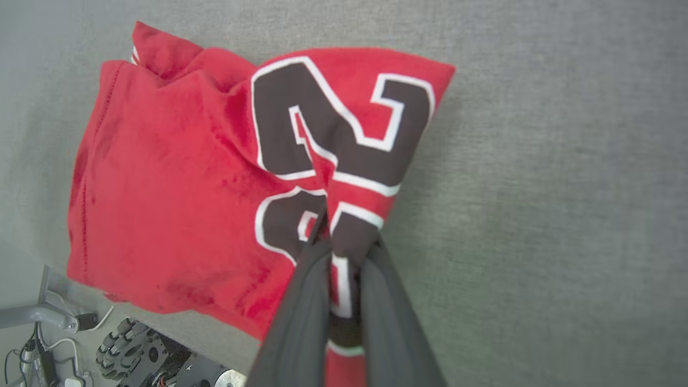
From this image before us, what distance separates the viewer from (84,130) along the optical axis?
23.1 centimetres

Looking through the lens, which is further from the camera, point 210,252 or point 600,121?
point 210,252

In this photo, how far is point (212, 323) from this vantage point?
18.5 cm

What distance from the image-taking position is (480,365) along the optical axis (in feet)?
0.390

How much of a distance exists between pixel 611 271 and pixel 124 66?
281 millimetres

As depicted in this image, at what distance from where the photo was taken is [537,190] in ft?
0.370

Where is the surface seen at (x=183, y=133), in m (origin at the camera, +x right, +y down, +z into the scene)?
(-0.089, -0.032, 0.144)

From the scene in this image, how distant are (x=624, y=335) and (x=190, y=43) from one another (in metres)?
0.282

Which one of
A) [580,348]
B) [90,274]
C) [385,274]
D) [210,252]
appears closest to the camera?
[385,274]

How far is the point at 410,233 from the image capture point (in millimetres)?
129

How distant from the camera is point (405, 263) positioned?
0.426ft

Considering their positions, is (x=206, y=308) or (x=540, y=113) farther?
(x=206, y=308)

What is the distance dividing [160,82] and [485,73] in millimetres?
181

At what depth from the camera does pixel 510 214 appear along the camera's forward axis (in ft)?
0.380

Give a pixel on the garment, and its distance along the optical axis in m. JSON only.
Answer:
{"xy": [177, 177], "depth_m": 0.147}

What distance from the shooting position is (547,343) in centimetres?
11.0

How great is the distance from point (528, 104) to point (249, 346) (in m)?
0.214

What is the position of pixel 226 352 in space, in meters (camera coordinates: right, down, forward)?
(-0.082, 0.116, 0.182)
